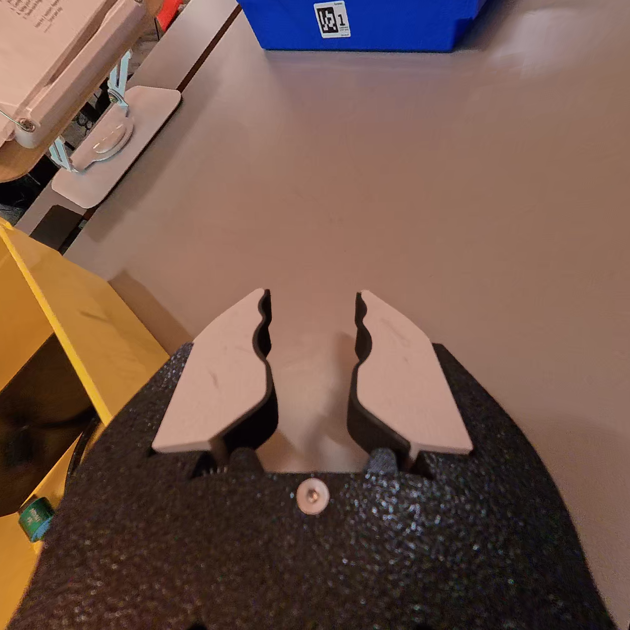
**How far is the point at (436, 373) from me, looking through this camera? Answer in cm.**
7.9

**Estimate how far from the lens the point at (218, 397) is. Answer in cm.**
7.2

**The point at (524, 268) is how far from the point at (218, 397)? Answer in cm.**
20.4

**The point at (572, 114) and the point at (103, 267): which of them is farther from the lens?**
point at (103, 267)

